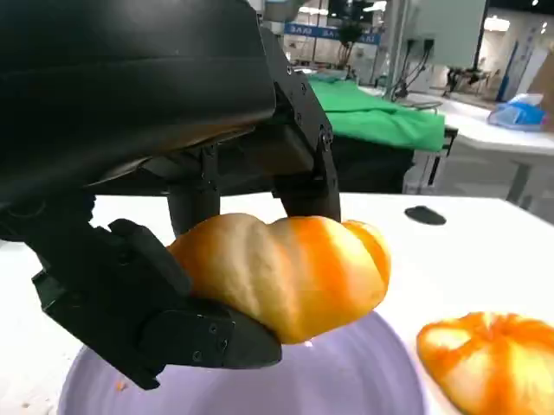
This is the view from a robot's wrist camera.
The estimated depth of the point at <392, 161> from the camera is 0.717 meters.
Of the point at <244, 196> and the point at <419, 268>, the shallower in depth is the point at <419, 268>.
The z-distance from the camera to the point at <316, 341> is 0.247 meters.
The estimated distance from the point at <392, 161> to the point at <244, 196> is 0.371 meters.
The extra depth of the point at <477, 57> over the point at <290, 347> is 0.684 meters.
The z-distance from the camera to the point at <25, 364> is 0.212 meters.
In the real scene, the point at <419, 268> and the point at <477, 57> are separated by 0.839 meters, point to point.
